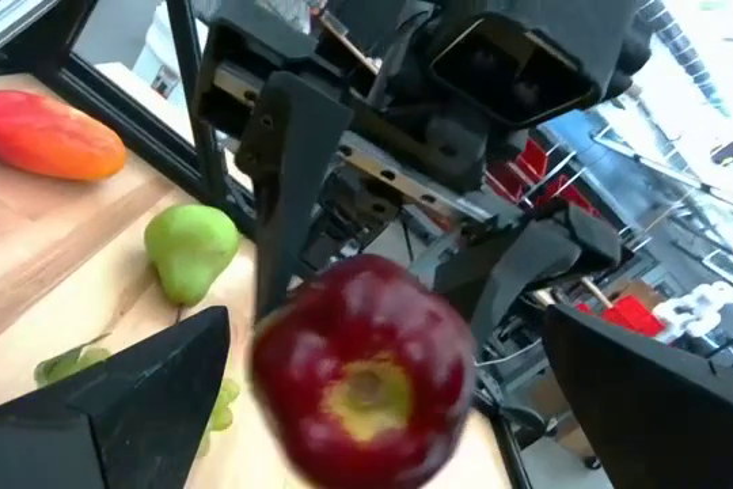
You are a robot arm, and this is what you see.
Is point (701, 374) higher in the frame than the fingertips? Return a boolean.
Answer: false
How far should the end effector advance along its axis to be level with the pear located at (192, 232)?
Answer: about 9.3 inches
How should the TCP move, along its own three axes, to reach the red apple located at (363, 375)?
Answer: left by 0.2 inches, then down by 0.2 inches, then back by 0.5 inches
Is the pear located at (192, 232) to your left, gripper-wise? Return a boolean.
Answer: true
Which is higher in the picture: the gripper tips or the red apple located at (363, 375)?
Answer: the gripper tips
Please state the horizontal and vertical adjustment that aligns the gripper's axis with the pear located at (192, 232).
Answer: left by 5.2 inches, then down by 2.3 inches
